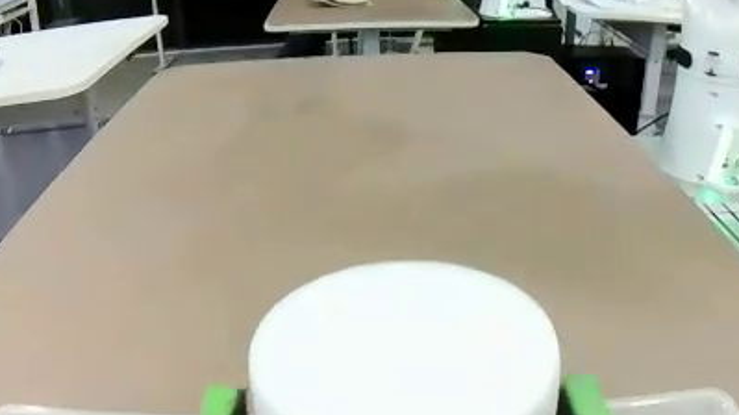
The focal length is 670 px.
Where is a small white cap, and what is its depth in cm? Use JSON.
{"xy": [404, 377], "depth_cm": 10.2}
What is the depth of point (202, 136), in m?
0.694
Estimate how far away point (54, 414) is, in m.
0.218
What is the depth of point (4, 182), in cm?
274.6
